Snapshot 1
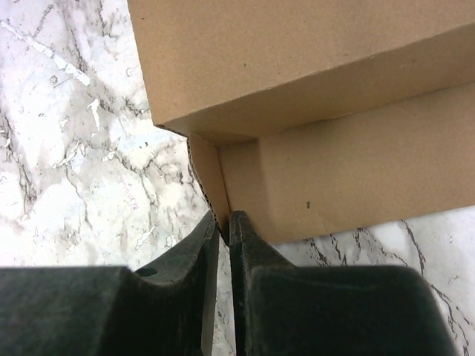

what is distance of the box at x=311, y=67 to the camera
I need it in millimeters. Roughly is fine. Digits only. 91
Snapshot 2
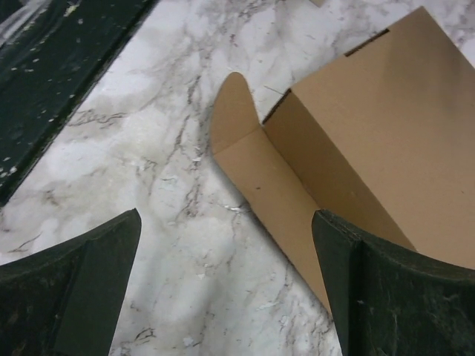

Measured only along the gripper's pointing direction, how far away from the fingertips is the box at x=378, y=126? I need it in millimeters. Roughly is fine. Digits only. 84
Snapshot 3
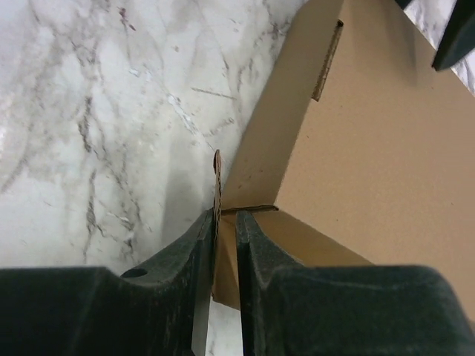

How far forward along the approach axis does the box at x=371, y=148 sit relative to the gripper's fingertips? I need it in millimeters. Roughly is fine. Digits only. 35
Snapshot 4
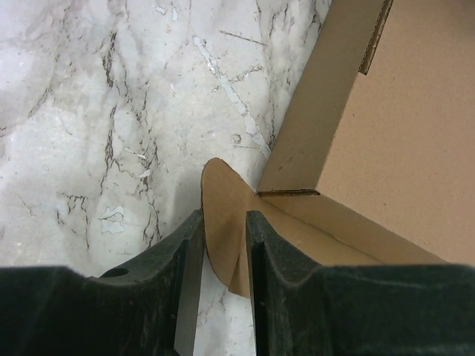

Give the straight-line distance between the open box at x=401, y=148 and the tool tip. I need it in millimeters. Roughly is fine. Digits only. 92
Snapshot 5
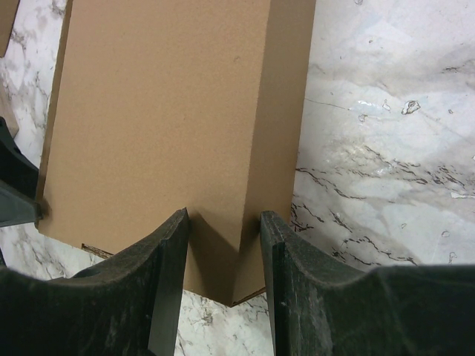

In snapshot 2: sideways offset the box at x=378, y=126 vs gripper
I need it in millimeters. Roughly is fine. 111 right
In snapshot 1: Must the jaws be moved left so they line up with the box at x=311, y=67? No
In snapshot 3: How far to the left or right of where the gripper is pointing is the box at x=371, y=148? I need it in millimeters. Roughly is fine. 82 right
